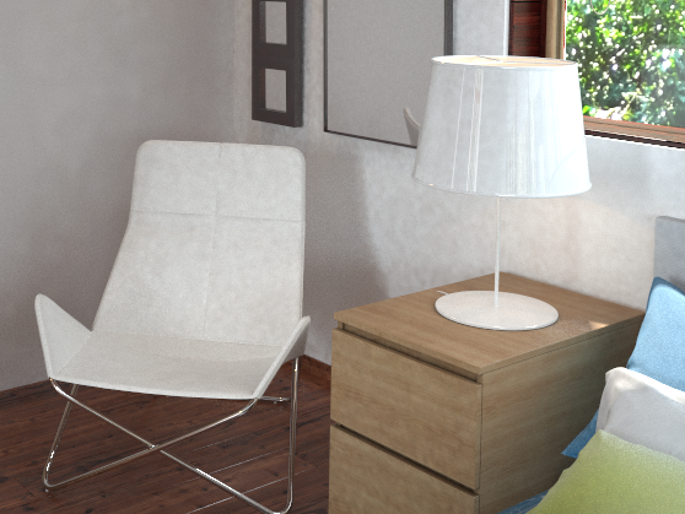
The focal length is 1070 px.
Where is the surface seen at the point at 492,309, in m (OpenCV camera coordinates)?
(0.34, 0.11, 2.59)

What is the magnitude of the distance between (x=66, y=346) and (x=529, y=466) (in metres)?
1.14

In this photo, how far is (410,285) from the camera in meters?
3.26

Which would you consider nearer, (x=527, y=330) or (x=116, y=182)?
(x=527, y=330)

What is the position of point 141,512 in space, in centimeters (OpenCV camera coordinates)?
(-49, 60, 271)

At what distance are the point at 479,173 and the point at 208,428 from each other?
2.82 feet

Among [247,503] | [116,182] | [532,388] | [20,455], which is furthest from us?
[116,182]

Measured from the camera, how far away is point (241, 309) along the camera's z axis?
10.0 feet

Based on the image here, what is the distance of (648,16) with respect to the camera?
2.69m

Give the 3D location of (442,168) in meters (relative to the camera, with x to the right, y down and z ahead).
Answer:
(0.22, -0.20, 2.41)

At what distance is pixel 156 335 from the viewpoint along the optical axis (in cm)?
305

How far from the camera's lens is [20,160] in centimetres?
323

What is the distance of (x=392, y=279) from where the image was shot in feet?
10.9

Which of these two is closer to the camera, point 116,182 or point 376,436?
point 376,436

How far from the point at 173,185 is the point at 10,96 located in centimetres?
58

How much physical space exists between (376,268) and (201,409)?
669 mm

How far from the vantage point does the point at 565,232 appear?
111 inches

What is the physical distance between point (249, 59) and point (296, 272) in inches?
37.9

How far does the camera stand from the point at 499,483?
2.38 metres

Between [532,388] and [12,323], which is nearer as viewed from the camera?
[532,388]

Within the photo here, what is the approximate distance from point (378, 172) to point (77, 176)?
956 mm

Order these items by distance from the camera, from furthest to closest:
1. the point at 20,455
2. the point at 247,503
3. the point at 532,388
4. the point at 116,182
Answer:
1. the point at 116,182
2. the point at 20,455
3. the point at 247,503
4. the point at 532,388

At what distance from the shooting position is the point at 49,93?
10.6 feet
